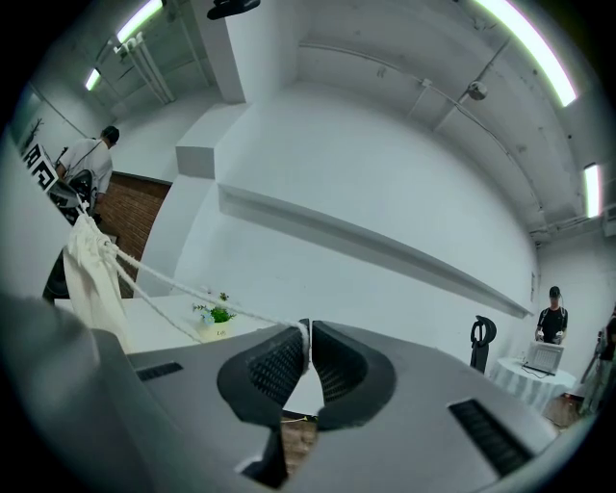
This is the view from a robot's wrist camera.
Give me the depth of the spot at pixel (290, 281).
The spot at pixel (290, 281) sits 917 millimetres from the camera.
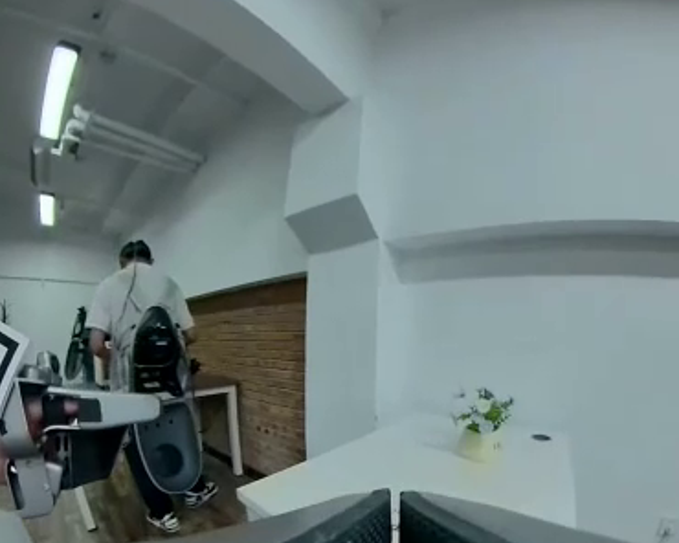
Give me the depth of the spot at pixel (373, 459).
The spot at pixel (373, 459) sits 586 millimetres from the camera.
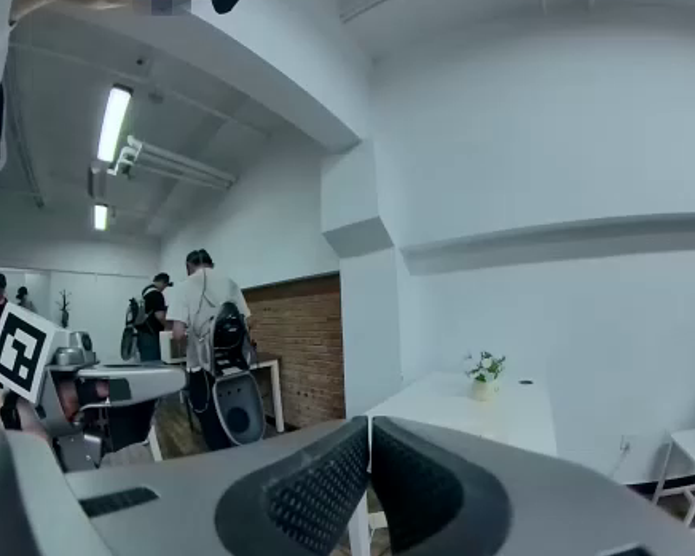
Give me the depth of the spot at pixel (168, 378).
The spot at pixel (168, 378) sits 195 millimetres from the camera.
